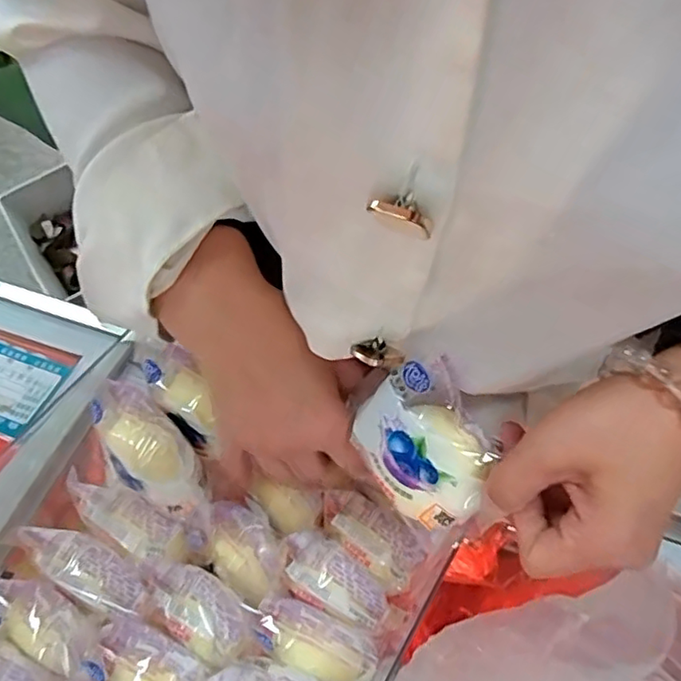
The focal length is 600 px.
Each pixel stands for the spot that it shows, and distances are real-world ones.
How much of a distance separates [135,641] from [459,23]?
36.1 centimetres

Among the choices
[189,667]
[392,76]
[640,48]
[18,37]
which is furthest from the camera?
[189,667]

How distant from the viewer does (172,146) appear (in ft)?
0.947

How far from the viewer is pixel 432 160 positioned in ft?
0.598

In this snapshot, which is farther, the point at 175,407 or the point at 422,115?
the point at 175,407

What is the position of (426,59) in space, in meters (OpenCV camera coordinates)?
(0.024, -0.078, 0.166)

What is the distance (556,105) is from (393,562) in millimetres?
307

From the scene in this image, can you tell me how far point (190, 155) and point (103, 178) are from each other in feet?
0.140

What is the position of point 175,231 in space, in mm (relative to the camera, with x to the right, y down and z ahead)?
(-76, -50, 278)

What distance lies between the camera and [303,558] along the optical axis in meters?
0.381

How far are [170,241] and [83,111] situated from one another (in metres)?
0.085

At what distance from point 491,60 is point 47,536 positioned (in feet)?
1.204

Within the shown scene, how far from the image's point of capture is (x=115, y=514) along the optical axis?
1.262ft

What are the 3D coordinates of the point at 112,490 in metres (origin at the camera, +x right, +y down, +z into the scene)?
(-0.148, 0.097, 0.393)

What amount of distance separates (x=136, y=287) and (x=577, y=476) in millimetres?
216

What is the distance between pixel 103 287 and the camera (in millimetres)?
306

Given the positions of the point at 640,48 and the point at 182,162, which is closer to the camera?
the point at 640,48

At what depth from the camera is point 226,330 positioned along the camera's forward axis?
11.61 inches

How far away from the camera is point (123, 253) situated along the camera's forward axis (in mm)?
288

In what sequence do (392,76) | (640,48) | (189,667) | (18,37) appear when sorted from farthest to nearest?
(189,667) → (18,37) → (392,76) → (640,48)

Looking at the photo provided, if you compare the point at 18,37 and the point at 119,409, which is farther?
the point at 119,409

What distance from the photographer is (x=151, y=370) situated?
1.230ft

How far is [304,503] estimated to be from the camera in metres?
0.406
